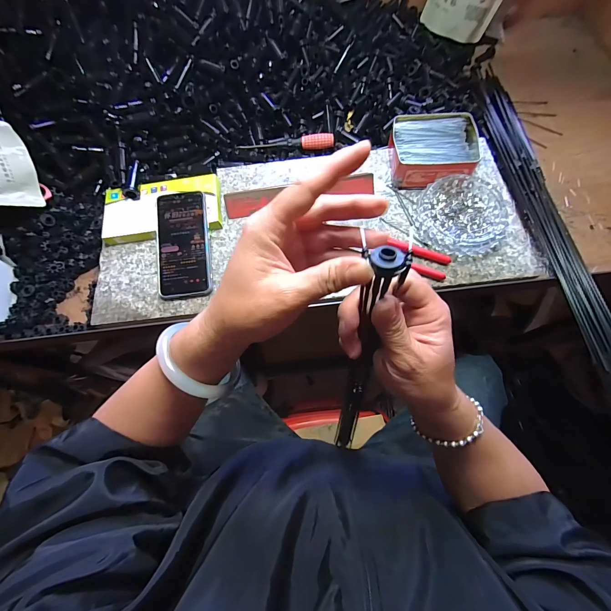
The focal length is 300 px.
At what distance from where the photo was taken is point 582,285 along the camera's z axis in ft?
1.36

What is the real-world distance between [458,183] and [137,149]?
0.51m

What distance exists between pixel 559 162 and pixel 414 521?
0.60 m

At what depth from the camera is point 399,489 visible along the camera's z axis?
0.33m

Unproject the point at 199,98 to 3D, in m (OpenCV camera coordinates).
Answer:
(-0.183, -0.356, 0.521)

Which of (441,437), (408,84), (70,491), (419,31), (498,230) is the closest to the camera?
(70,491)

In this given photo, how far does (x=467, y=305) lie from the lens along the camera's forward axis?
1132mm

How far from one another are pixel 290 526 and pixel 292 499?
0.099ft

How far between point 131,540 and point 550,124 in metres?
0.83

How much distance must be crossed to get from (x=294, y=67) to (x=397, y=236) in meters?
0.35

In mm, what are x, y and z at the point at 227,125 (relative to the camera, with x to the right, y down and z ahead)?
(-141, -325, 547)

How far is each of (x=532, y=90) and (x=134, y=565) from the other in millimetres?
883

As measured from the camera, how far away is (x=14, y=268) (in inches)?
18.89

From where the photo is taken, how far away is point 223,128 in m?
0.54

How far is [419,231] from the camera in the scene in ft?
1.48

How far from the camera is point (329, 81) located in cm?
55.8

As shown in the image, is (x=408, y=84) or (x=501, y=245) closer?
(x=501, y=245)

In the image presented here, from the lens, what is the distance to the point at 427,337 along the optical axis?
0.694 ft

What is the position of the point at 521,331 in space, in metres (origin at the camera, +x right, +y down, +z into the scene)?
(0.749, 0.091, 1.053)

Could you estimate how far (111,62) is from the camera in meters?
0.52

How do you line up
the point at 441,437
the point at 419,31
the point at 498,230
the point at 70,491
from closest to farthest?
1. the point at 70,491
2. the point at 441,437
3. the point at 498,230
4. the point at 419,31

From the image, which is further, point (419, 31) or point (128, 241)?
point (419, 31)

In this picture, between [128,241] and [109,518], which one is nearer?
[109,518]
